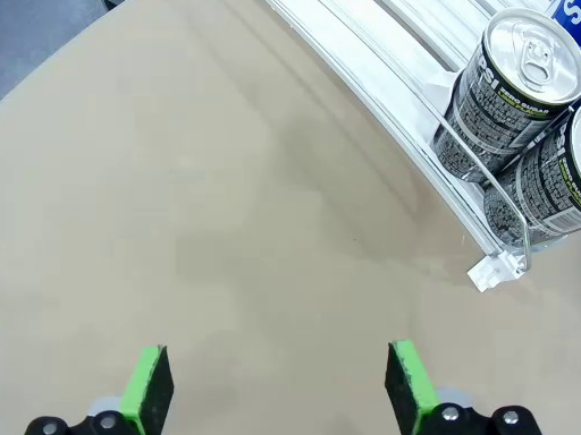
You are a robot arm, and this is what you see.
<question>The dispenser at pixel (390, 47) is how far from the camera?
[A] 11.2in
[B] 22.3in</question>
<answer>A</answer>
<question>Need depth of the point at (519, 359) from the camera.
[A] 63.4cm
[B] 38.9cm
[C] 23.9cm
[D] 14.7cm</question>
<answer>C</answer>
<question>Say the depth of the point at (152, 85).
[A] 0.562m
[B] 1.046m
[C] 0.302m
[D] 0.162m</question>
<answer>C</answer>
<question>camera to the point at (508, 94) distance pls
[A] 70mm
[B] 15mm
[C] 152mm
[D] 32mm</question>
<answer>C</answer>
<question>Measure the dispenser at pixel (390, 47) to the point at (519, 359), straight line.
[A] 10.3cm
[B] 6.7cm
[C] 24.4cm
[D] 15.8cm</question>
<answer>C</answer>
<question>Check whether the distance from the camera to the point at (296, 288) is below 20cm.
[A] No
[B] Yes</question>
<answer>A</answer>
